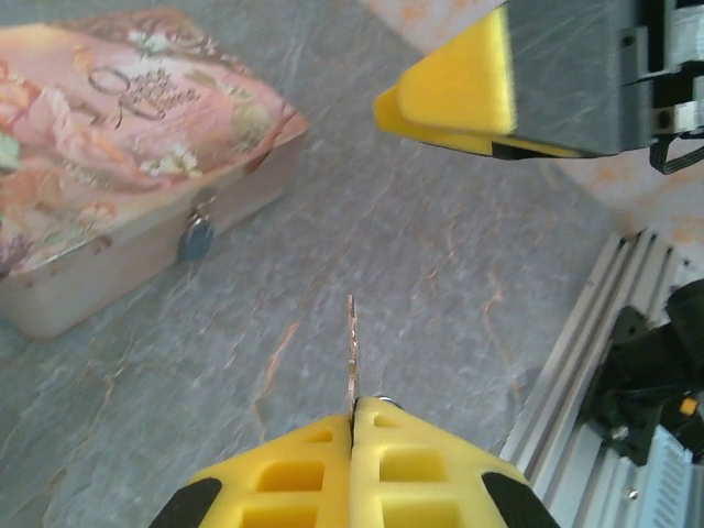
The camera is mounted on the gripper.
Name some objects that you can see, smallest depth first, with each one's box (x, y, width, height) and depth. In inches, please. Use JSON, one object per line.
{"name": "pink floral tin box", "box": [0, 8, 307, 331], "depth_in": 11.1}
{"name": "small padlock", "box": [178, 187, 38, 75], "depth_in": 12.5}

